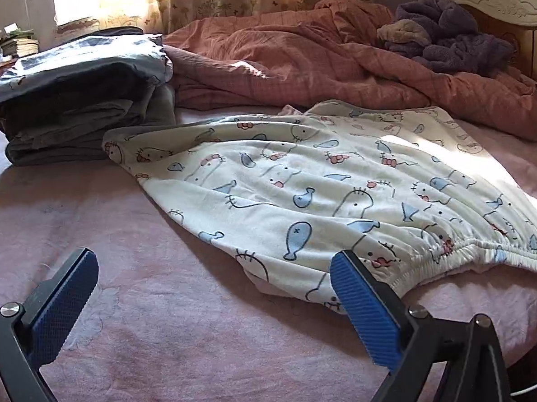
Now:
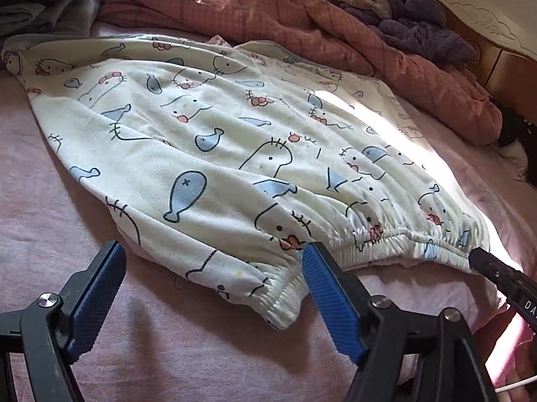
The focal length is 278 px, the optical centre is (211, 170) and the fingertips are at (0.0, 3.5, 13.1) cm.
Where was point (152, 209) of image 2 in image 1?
[274, 254]
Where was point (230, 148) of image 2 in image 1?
[322, 201]
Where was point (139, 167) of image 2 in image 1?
[257, 226]
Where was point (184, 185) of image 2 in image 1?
[296, 233]
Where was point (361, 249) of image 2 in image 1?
[438, 262]
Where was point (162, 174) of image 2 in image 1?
[278, 228]
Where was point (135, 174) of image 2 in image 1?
[255, 231]
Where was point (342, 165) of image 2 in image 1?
[413, 198]
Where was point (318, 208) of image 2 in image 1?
[398, 235]
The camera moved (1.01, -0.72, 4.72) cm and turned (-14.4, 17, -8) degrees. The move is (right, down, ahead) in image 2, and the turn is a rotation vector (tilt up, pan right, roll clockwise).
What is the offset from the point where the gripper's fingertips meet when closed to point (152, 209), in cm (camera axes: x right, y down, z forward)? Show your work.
Match in image 1: (274, 254)
Lens distortion: too large to triangulate
Depth by eye ~ 13.6 cm
Right of the camera = (x - centre x) * depth / focal length = (152 - 211) * 13.6 / 278 = -2.9 cm
Down from the camera = (y - centre y) * depth / focal length = (209 - 170) * 13.6 / 278 = 1.9 cm
From the fingertips = (right, down, depth) - fingertips = (-2.9, 1.9, 13.6) - (0.0, 3.5, 13.1) = (-2.9, -1.6, 0.5) cm
If I closed now, would that point be between the fingertips? maybe
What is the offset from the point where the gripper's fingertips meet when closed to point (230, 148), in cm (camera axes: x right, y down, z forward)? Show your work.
Match in image 1: (322, 201)
Lens distortion: small
Corrected for the turn = (322, 201) rotated by (14.4, -17, 8) degrees = (234, 139)
Parallax in y = 139 - 148 = -9 px, too small to triangulate
Depth by eye ~ 20.1 cm
Right of the camera = (x - centre x) * depth / focal length = (230 - 211) * 20.1 / 278 = 1.4 cm
Down from the camera = (y - centre y) * depth / focal length = (148 - 170) * 20.1 / 278 = -1.6 cm
From the fingertips = (right, down, depth) - fingertips = (1.4, -1.6, 20.1) - (0.0, 3.5, 13.1) = (1.4, -5.1, 7.0) cm
If I closed now, would that point be between the fingertips? no
